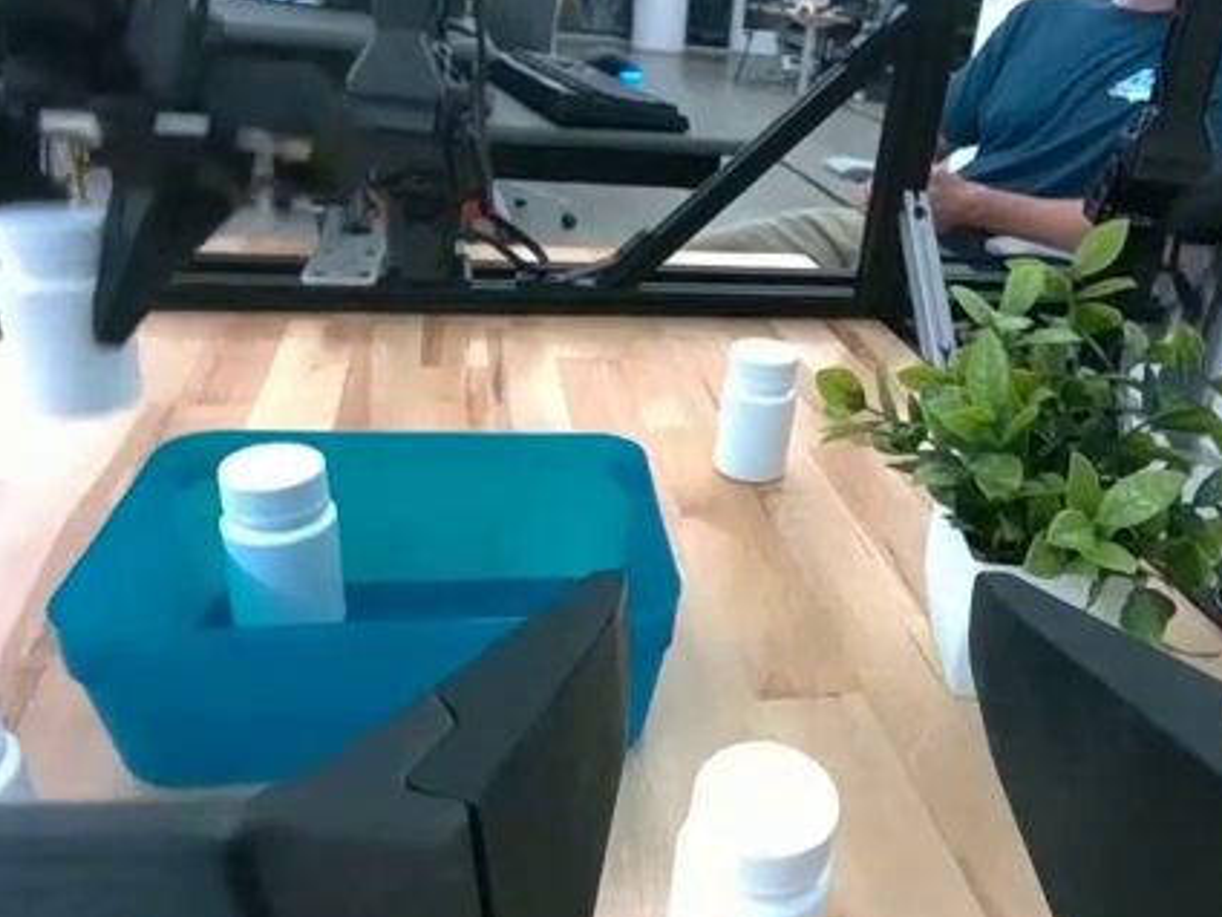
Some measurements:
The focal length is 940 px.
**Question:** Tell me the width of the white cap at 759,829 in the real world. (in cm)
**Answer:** Roughly 3.5 cm.

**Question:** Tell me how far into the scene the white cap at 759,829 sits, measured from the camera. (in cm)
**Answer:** Looks like 21.9 cm.

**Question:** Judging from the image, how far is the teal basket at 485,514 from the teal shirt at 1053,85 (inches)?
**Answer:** I'd say 40.0 in.

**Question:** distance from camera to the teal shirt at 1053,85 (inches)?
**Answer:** It's about 45.2 in away.

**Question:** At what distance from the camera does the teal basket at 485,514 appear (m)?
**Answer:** I'd say 0.419 m.

